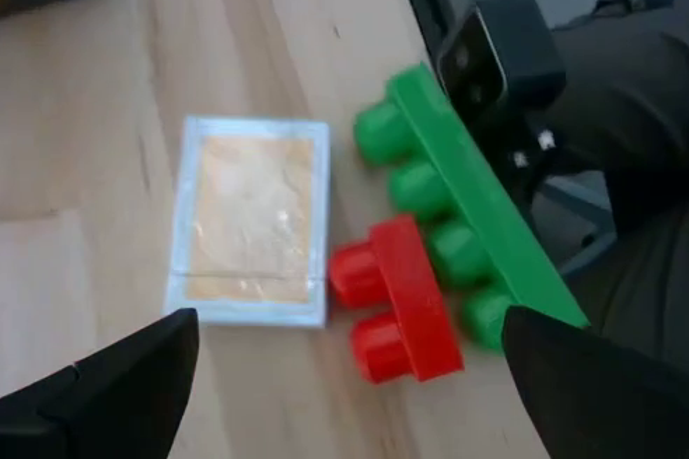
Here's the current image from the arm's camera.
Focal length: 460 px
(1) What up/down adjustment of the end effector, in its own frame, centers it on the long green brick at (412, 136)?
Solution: up by 0.033m
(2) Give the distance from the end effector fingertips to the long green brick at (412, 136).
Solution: 0.115m
